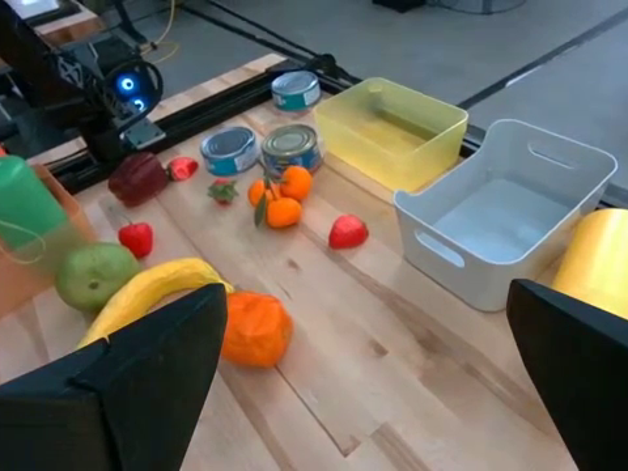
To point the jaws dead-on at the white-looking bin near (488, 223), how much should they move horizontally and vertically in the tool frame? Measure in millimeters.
Right 159 mm, down 104 mm
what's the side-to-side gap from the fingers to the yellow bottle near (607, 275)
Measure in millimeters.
Right 200 mm
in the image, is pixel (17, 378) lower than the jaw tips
Yes
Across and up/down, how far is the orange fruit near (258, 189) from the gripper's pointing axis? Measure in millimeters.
Left 111 mm, down 82 mm
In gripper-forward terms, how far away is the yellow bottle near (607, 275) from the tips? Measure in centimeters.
20.3 cm
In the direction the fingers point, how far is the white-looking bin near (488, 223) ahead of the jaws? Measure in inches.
14.2 in
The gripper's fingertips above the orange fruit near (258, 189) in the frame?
No
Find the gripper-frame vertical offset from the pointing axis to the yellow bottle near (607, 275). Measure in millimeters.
Down 92 mm
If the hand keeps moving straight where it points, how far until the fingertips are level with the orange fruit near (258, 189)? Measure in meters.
0.425 m
